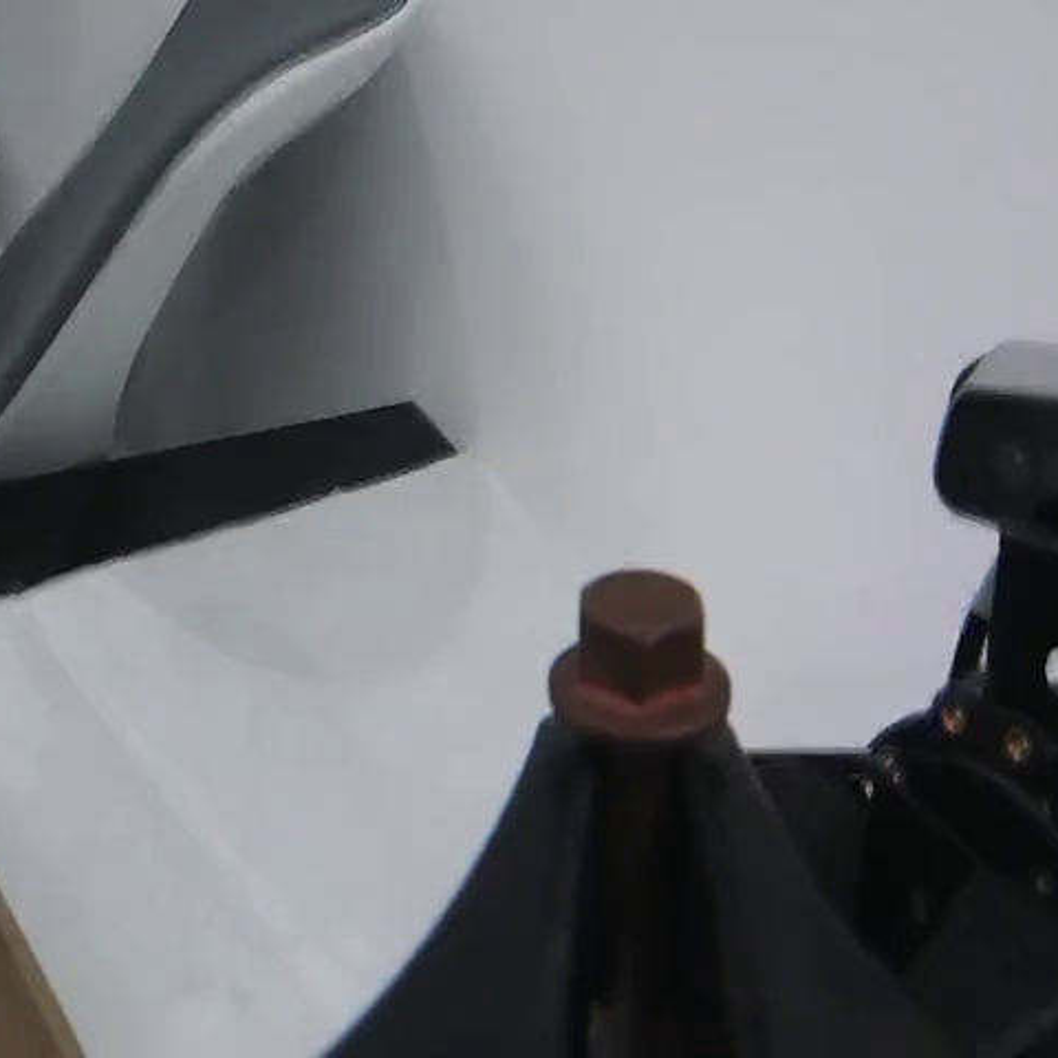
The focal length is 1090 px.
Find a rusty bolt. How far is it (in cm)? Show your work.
Pixel: (640, 653)
Edge pixels: (640, 571), (640, 737)
Size in the image = 737 - 571 = 166 px
Actual size ≈ 1.6 cm
Depth = focal length · actual size / size in the image = 1090 · 1.6 / 166 = 10.5 cm
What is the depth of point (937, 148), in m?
0.458
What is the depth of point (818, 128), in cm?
48.1
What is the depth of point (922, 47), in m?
0.452
